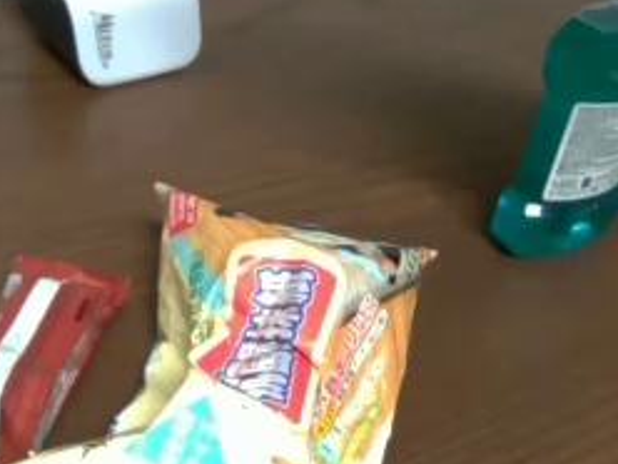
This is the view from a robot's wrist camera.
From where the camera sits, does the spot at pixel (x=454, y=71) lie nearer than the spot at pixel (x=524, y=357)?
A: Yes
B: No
B: No
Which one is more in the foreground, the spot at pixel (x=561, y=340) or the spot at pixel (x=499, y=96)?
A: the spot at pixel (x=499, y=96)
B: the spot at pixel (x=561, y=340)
B: the spot at pixel (x=561, y=340)
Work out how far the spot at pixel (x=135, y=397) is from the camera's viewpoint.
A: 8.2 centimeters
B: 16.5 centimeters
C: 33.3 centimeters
C: 33.3 centimeters
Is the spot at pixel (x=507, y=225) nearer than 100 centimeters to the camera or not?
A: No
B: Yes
B: Yes
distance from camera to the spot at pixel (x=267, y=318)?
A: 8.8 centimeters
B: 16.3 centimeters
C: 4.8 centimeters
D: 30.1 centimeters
D: 30.1 centimeters
